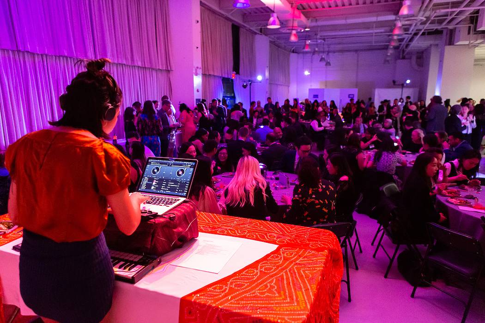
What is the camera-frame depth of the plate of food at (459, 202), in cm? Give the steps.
Edge pixels: (447, 201), (471, 202)
Real size across the line of sight ≈ 25.5 cm
Size in the image = √((471 - 447)² + (202 - 201)²) = 24 px
Focal length ≈ 310 px
Distance from the camera = focal length · real size / size in the image = 310 · 25.5 / 24 = 329.4 cm
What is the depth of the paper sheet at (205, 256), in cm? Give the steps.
Edge pixels: (170, 264), (241, 242)
Real size across the line of sight ≈ 36.5 cm
Size in the image = √((241 - 170)² + (264 - 242)²) = 74 px
Distance from the camera = focal length · real size / size in the image = 310 · 36.5 / 74 = 152.9 cm
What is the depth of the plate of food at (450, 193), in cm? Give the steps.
Edge pixels: (439, 193), (460, 194)
Real size across the line of sight ≈ 24.2 cm
Size in the image = √((460 - 439)² + (194 - 193)²) = 21 px
Distance from the camera = focal length · real size / size in the image = 310 · 24.2 / 21 = 357.2 cm
